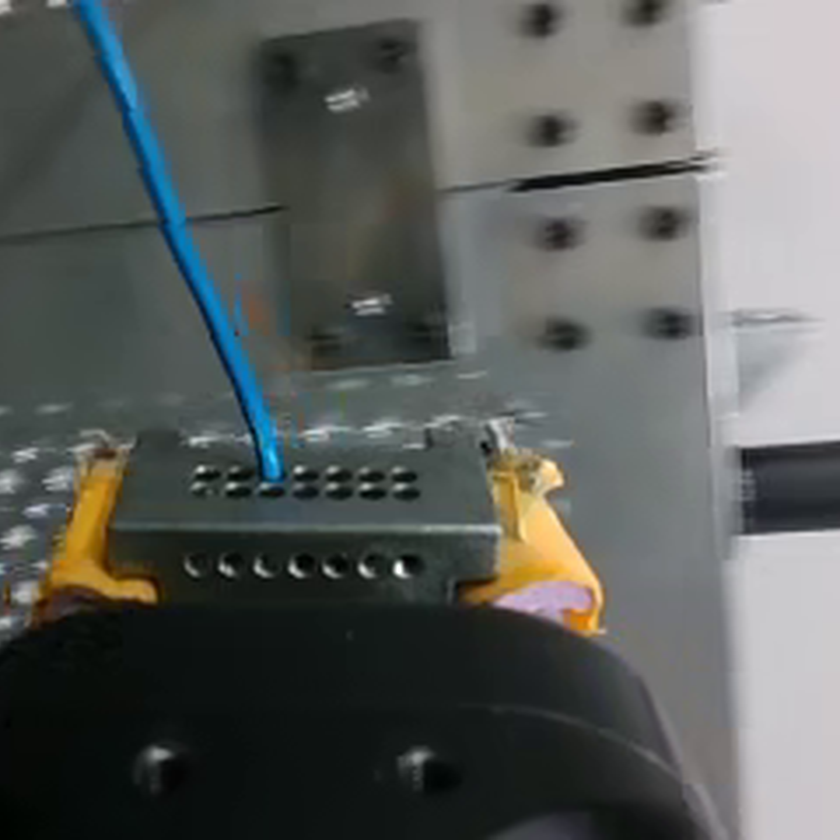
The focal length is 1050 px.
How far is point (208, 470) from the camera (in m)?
0.127
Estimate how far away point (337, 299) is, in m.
0.330
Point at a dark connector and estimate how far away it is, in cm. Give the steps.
Pixel: (299, 540)
Edge pixels: (109, 520), (494, 512)
Span in the image = sqrt((494 - 109)**2 + (520 - 512)**2) = 385 px
Actual span ~ 4.4 cm
Distance = focal length * actual span / span in the image = 1050 * 4.4 / 385 = 12.0 cm
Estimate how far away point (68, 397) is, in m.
0.355
